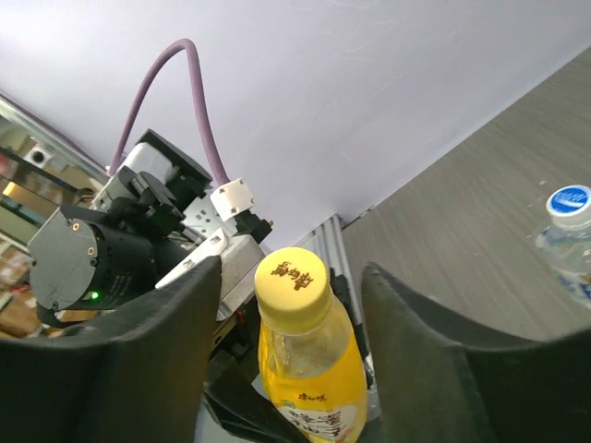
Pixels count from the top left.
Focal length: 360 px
If pixels are streamed from the bottom row upward, does the yellow bottle at 310,365 arrive after the yellow cap at 292,285?
no
Sorting by position in the frame with the highest in the image listed first, which of the yellow bottle at 310,365 or the yellow cap at 292,285 comes first?
the yellow cap
